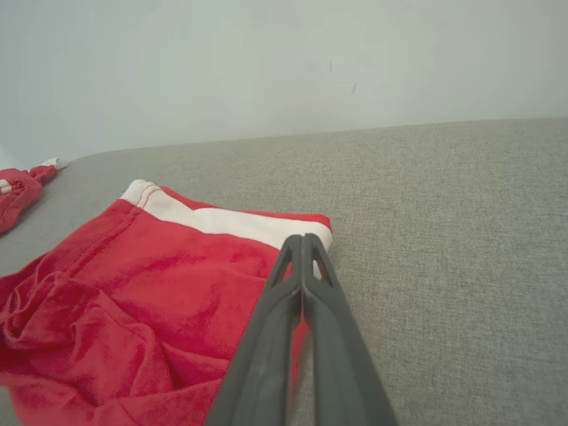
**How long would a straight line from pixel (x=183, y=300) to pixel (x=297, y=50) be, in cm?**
Roughly 43.1 cm

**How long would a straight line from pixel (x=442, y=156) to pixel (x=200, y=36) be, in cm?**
Roughly 44.6 cm

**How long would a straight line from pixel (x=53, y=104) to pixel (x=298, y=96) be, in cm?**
Roughly 63.3 cm

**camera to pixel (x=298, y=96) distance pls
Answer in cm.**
Roughly 50.4 cm

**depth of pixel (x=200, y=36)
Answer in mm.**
Roughly 506 mm

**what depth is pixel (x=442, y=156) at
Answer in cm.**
Roughly 24.4 cm

